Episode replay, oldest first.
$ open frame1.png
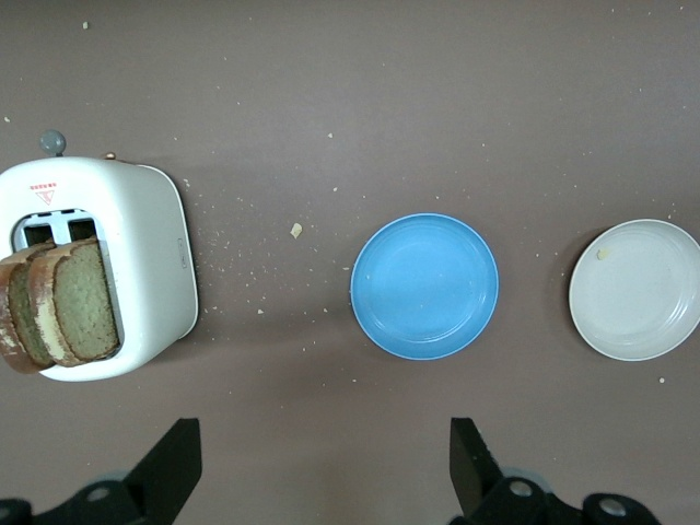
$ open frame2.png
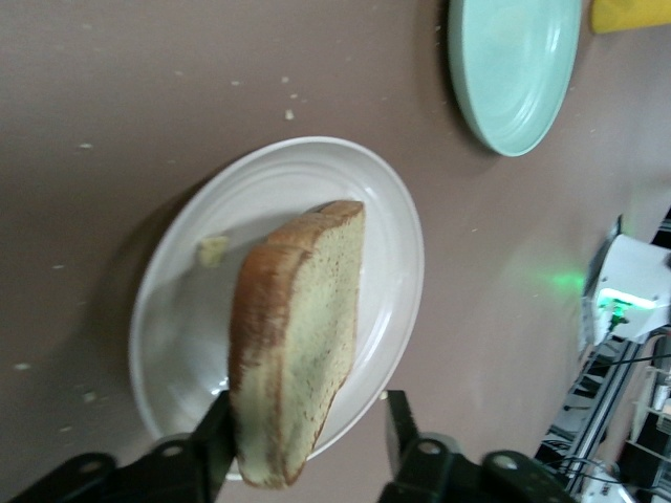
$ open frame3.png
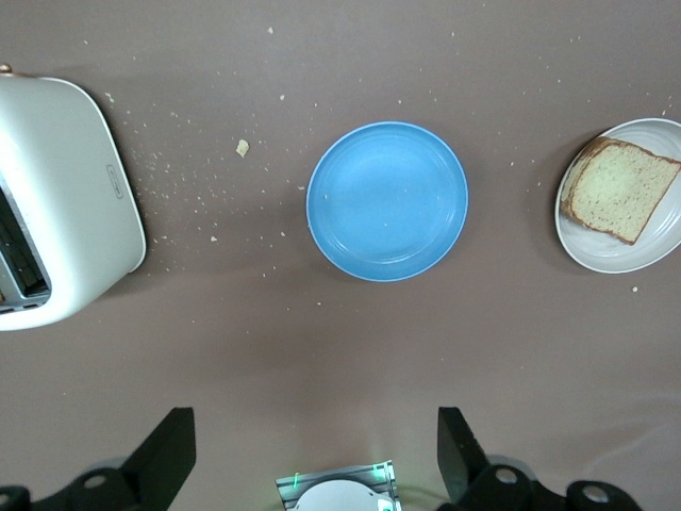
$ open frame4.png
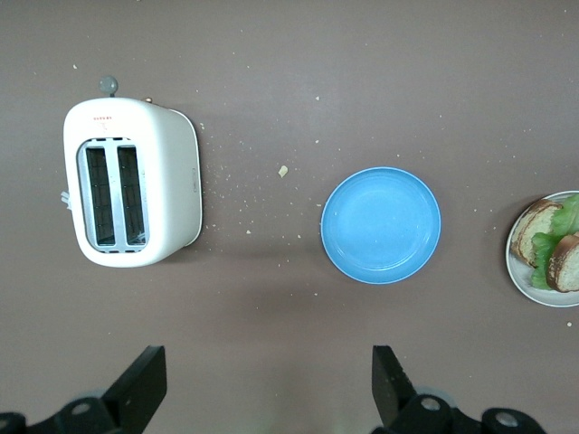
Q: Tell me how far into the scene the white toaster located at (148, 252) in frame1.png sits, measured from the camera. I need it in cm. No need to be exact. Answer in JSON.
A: {"value_cm": 43}
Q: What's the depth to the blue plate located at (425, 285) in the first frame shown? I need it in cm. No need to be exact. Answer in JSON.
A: {"value_cm": 58}
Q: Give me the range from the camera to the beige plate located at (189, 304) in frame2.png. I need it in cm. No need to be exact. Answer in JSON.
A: {"value_cm": 20}
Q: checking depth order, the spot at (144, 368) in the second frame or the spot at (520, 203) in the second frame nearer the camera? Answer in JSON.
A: {"value": "spot at (144, 368) in the second frame"}
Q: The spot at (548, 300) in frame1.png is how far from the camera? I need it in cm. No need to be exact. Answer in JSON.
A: {"value_cm": 59}
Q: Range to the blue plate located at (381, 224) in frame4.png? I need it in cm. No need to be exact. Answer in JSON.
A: {"value_cm": 60}
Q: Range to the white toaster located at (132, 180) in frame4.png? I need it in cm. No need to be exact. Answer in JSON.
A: {"value_cm": 48}
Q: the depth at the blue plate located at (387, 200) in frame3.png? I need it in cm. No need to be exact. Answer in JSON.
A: {"value_cm": 52}
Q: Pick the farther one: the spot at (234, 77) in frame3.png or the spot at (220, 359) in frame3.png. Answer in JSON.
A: {"value": "spot at (220, 359) in frame3.png"}
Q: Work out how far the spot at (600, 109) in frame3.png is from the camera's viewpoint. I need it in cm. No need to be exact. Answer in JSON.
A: {"value_cm": 50}
